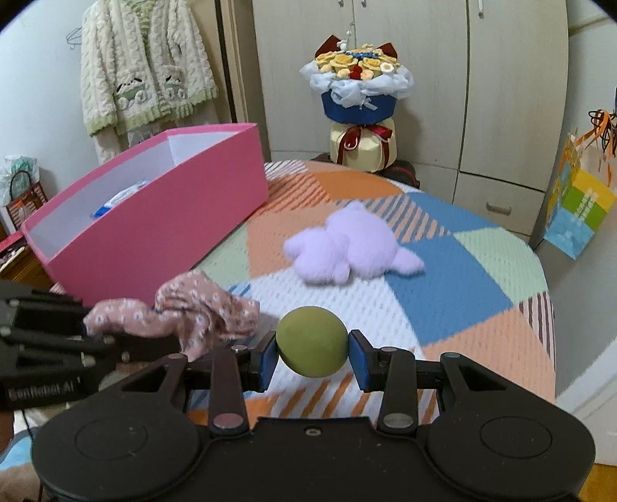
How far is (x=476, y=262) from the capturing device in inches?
11.14

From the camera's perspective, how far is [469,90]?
2.119ft

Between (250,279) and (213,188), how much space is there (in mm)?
110

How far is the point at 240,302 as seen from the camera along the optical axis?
188 mm

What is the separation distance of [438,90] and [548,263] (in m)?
0.657

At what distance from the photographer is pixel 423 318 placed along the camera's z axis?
230 mm

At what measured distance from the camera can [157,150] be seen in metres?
0.395

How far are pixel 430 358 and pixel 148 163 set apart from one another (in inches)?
18.61

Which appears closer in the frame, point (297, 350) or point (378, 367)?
point (378, 367)

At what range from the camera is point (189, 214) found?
271 millimetres

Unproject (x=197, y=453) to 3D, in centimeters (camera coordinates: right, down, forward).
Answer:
(-2.2, 3.5, 4.5)

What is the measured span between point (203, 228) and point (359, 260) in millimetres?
171

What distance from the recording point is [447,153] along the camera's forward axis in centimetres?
81.4

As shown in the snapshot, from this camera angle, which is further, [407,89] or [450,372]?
[407,89]

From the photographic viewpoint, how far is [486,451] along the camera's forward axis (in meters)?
0.042

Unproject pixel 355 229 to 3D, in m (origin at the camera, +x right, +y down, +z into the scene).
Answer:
(0.039, -0.040, 0.256)

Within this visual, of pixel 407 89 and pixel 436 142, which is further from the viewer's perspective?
pixel 436 142
